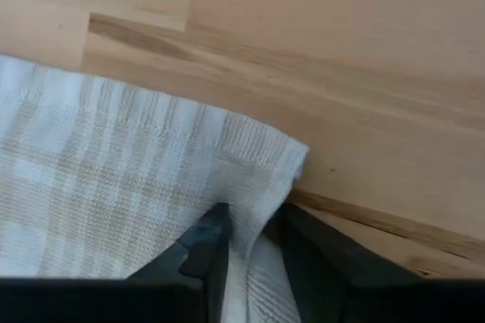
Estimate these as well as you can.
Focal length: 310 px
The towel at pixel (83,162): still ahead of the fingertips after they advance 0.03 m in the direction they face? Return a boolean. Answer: false
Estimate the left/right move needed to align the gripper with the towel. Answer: 0.066 m left, approximately.
